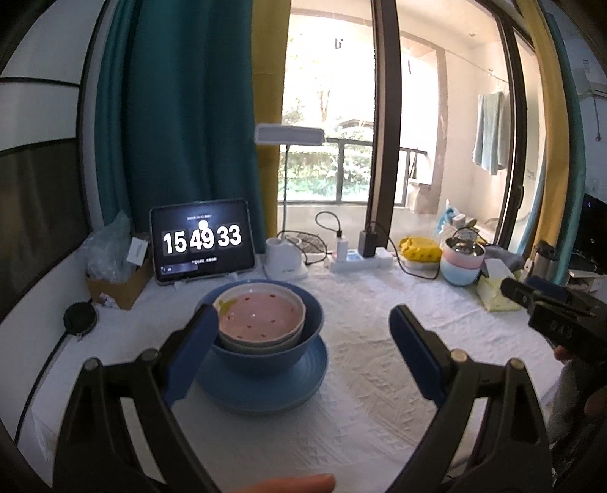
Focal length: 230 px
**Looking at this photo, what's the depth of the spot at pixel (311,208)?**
About 82.4 inches.

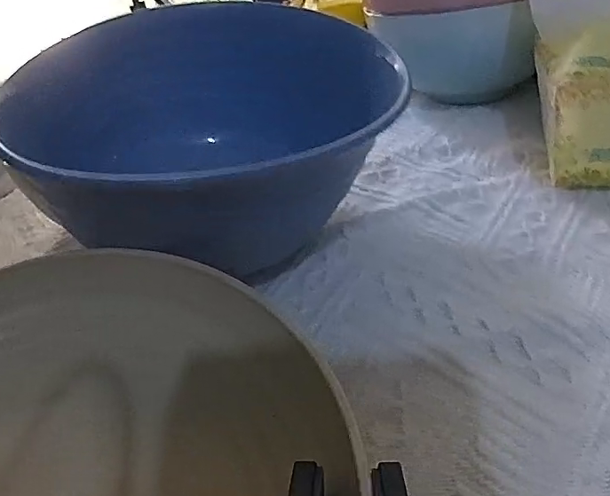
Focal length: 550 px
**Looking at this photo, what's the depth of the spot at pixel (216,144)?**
About 10.5 inches.

